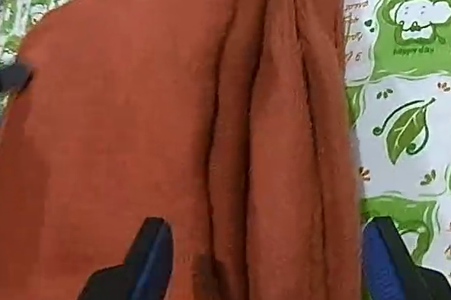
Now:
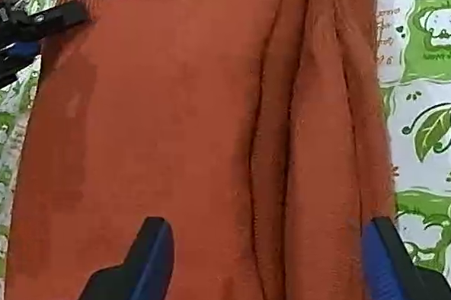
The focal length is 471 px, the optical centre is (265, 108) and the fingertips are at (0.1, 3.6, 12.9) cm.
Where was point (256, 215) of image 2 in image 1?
[215, 226]
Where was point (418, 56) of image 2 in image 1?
[388, 51]
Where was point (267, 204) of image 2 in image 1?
[226, 213]
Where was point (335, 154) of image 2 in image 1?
[296, 160]
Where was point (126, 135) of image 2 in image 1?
[87, 147]
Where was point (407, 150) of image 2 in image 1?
[379, 152]
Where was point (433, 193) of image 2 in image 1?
[407, 197]
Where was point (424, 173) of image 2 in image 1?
[397, 176]
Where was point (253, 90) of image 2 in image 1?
[212, 94]
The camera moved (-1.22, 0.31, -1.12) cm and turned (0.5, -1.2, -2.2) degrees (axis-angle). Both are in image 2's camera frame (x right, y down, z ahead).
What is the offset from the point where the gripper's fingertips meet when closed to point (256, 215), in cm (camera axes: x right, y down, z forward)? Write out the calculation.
Same point in image 1: (215, 226)
Lens distortion: small
Without the rotation = (215, 226) rotated by (-0.5, 1.2, 2.2) degrees = (220, 228)
Shift in x = 220 - 256 = -36 px
Pixels from centre = 220 - 265 = -45 px
Depth = (focal length * move right - pixels from centre * move ahead) / shift = (471 * (-1.22) - (-45) * (-1.12)) / (-36) = (-574.62 - 50.4) / (-36) = -625.02 / (-36) = 17.4 cm
Right of the camera = (x - centre x) * depth / focal length = (256 - 265) * 17.4 / 471 = -0.3 cm
Down from the camera = (y - centre y) * depth / focal length = (215 - 108) * 17.4 / 471 = 4.0 cm
Offset = (right, down, depth) - fingertips = (-0.3, 4.0, 17.4) - (0.1, 3.6, 12.9) = (-0.4, 0.4, 4.5) cm
Between the fingers? no
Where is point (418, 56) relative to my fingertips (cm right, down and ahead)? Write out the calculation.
Same point in image 1: (388, 51)
Lens distortion: too large to triangulate
Depth by eye ~ 20.9 cm
Right of the camera ~ 7.1 cm
Down from the camera ~ -2.4 cm
Offset = (right, down, depth) - fingertips = (7.1, -2.4, 20.9) - (0.1, 3.6, 12.9) = (7.0, -6.0, 8.0) cm
Between the fingers? no
